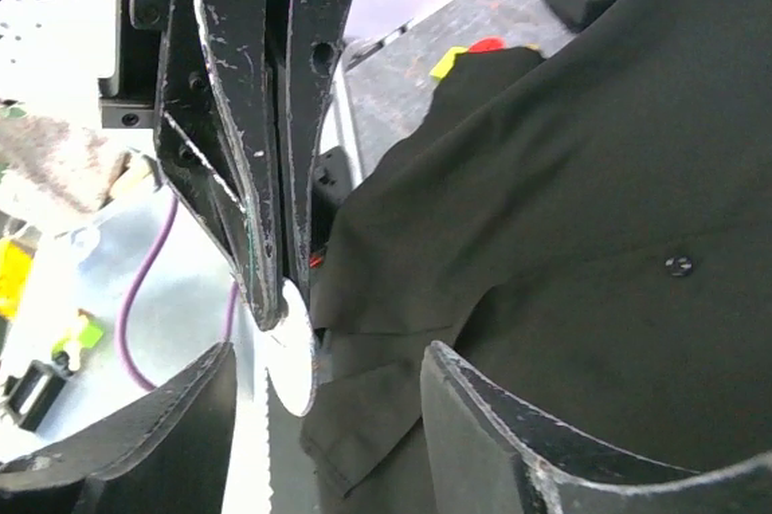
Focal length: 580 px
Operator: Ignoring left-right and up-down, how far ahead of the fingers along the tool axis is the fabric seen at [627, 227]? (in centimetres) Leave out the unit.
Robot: 17.1
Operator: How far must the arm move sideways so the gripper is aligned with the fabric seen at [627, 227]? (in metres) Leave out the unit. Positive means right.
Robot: 0.182
